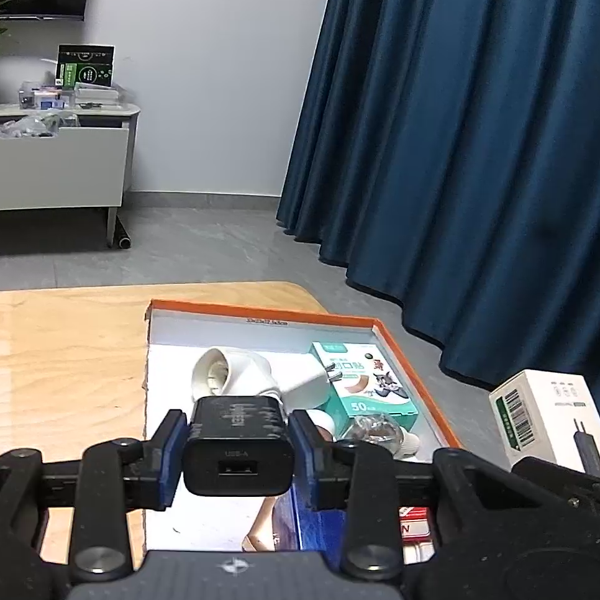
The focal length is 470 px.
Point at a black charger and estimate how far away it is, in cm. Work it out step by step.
Position in the image: (238, 450)
Edges: (184, 446), (290, 446)
Size in pixels = 290 - 184 = 106 px
True size ~ 2.9 cm
Distance from the camera = focal length * true size / size in pixels = 470 * 2.9 / 106 = 12.9 cm
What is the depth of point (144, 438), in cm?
32.2
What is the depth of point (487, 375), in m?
1.088
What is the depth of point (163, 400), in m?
0.358
